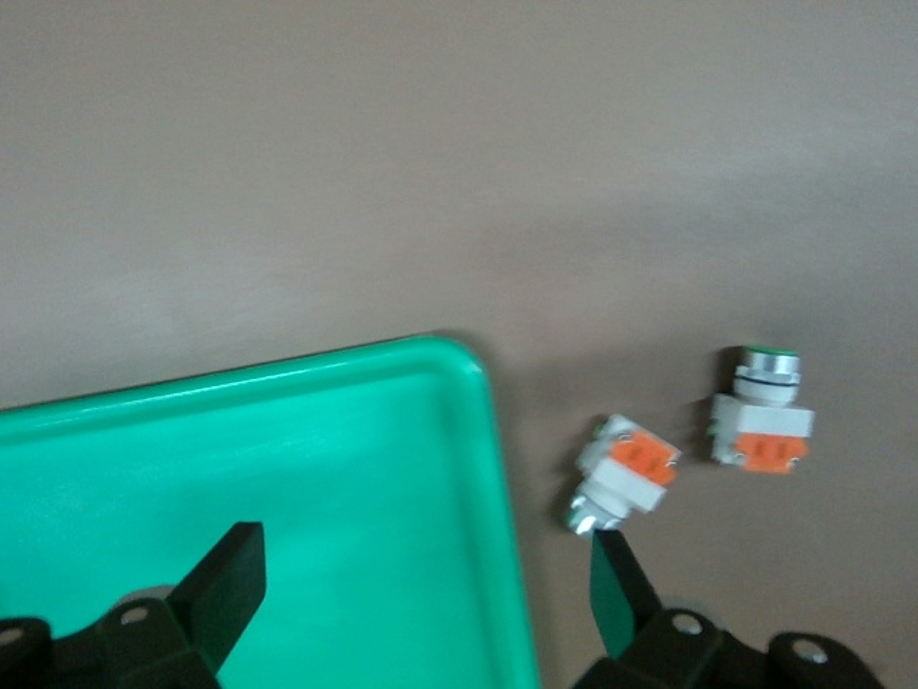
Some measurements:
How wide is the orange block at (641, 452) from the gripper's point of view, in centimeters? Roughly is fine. 2cm
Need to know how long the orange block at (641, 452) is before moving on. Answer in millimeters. 31mm
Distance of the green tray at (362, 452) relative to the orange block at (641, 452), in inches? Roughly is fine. 6in
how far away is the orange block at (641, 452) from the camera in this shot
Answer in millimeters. 280mm
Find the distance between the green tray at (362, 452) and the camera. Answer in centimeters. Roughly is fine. 30cm
